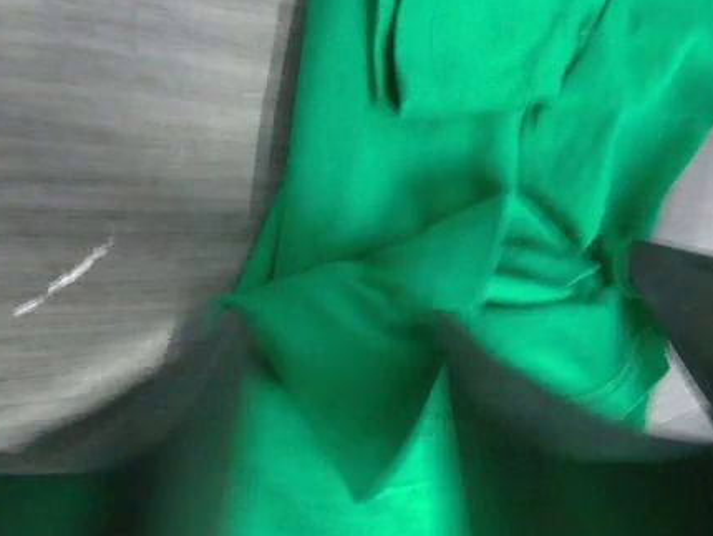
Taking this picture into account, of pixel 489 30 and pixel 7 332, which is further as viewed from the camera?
pixel 489 30

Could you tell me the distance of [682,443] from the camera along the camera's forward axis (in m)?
0.074

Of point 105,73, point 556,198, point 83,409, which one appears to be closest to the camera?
point 83,409

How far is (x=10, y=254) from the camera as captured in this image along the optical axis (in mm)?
127

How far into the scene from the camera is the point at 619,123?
0.193m

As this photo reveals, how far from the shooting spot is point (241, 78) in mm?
145

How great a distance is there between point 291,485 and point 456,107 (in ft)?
0.366

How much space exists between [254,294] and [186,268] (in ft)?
0.057

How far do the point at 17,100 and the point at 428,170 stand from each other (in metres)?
0.098

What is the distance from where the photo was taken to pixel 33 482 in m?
0.083

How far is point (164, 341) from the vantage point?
13.8 cm

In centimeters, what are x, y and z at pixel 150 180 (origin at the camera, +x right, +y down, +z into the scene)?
(-4.5, -1.9, 14.0)

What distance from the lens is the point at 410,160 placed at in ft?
0.551

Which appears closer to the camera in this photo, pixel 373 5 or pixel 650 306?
pixel 373 5

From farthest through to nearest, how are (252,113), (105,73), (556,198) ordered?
(556,198) → (252,113) → (105,73)

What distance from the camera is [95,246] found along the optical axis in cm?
13.7

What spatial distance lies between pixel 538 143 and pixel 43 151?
134mm

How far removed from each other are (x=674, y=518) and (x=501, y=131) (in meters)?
0.125

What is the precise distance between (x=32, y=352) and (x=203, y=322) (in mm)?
39

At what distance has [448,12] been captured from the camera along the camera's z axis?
0.158 meters

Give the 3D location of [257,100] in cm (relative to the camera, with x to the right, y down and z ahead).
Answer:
(-2.3, -3.9, 14.9)

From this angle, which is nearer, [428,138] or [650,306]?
[428,138]

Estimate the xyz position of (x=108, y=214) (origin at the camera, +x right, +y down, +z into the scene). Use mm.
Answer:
(-52, -11, 137)
